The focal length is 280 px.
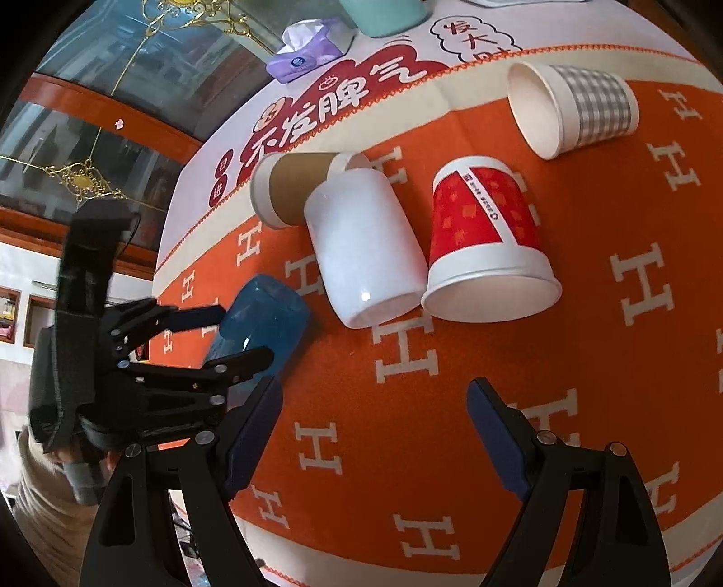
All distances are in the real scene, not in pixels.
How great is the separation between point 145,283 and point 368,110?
1467 mm

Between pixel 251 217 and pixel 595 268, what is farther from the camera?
pixel 251 217

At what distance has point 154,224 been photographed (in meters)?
0.809

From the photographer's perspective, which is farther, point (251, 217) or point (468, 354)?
point (251, 217)

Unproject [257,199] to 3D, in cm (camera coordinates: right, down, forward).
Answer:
(-9.5, -9.1, 20.1)

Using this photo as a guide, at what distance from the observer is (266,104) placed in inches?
15.06

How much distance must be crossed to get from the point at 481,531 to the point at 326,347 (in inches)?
7.44

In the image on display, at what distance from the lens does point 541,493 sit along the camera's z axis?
51 millimetres

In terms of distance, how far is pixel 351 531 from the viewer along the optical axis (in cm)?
18.4

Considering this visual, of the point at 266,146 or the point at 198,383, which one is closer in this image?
the point at 198,383

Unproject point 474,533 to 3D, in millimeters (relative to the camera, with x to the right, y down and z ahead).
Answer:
(72, 158, 139)

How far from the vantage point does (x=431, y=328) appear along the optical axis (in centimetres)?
18.2

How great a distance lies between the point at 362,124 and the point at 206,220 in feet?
0.996

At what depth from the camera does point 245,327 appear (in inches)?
7.77

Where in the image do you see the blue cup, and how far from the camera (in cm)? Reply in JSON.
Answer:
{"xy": [266, 324], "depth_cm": 19.6}

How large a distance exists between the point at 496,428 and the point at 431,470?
4.13 inches

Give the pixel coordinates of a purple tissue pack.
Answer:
[307, 49]

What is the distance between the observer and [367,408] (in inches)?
7.71

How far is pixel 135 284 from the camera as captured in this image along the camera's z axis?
3.460ft

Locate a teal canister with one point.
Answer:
[384, 13]
